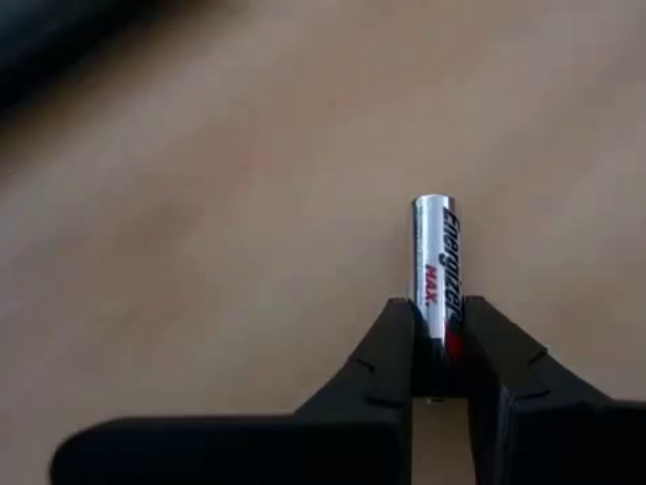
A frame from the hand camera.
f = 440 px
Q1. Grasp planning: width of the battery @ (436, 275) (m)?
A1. Around 0.013 meters, I'd say.

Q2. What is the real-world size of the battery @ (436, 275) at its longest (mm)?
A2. My estimate is 48 millimeters.

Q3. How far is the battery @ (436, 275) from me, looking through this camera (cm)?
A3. Approximately 10.5 centimeters.

